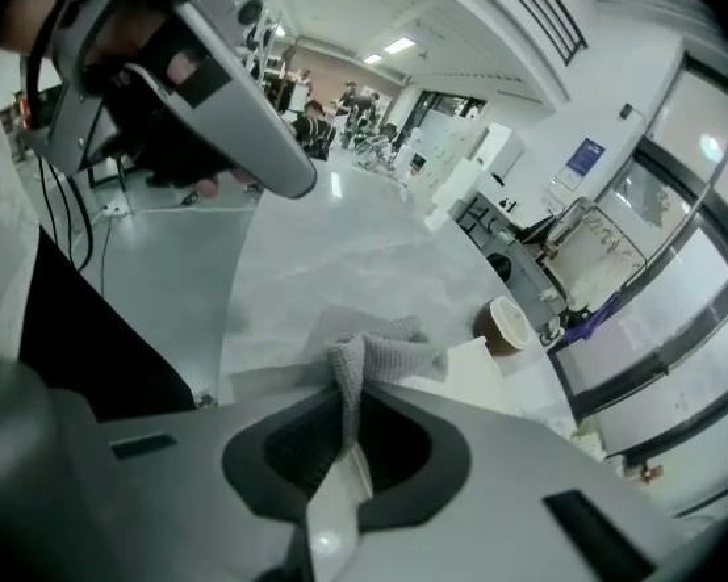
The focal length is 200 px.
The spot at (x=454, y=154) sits 2503 millimeters from the camera.
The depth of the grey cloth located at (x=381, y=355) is 112 millimeters.
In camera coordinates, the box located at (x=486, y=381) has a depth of 248 millimeters.
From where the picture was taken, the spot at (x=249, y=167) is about 71 millimeters away.
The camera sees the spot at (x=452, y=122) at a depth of 2495 millimeters.
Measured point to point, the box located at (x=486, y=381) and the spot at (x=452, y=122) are 3881 millimeters apart.
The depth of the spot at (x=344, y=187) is 468 millimeters.
